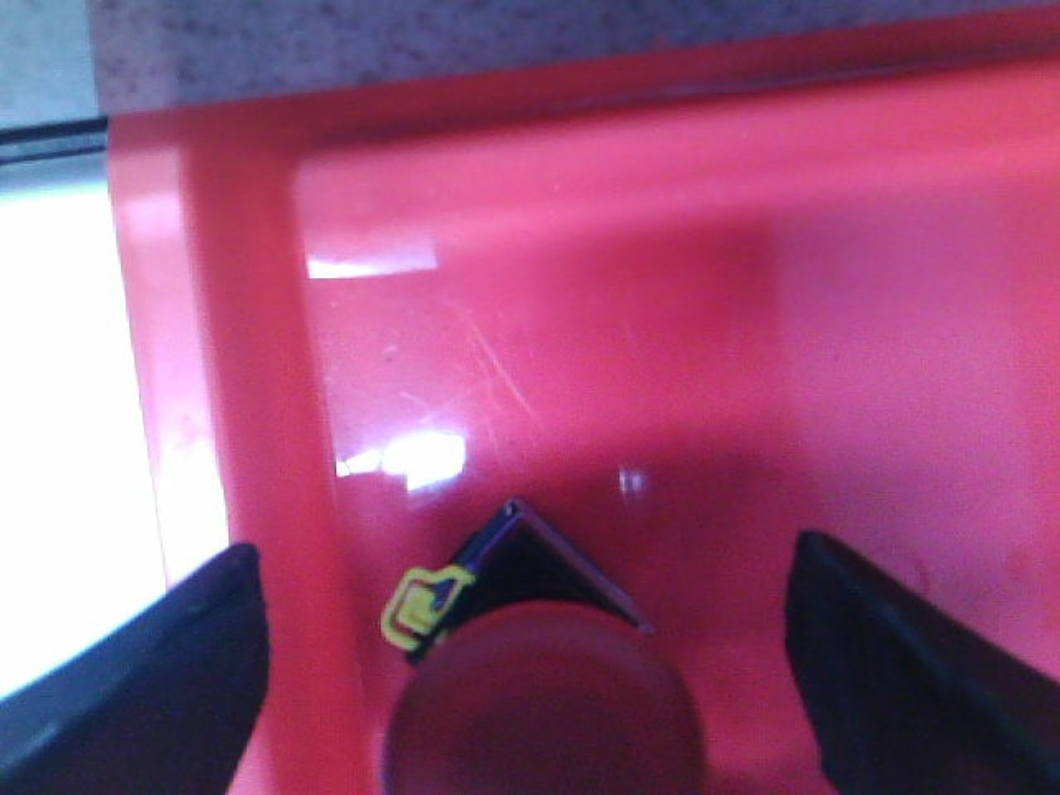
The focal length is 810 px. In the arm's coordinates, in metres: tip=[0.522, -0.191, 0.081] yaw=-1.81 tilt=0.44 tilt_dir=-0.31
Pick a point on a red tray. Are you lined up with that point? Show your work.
Red tray: at (722, 298)
Going straight down, the gripper lands at: (545, 602)
Error right in the image: about 0.041 m
Error up in the image: about 0.052 m
Image right, in the arm's axes = (cos(yaw), sin(yaw)) = (cos(-1.81), sin(-1.81)) = (-0.237, -0.972)
Image up, in the arm's axes = (-sin(yaw), cos(yaw)) = (0.972, -0.237)
Move = error right * image right + error up * image up = 0.041 * (-0.237, -0.972) + 0.052 * (0.972, -0.237) = (0.041, -0.052) m
Target = tip + move = (0.522, -0.191) + (0.041, -0.052) = (0.563, -0.243) m
Length of the move = sqrt(0.041^2 + (-0.052)^2) = 0.066 m
Lined up (within 0.02 m)? 0.066 >= 0.02, so no
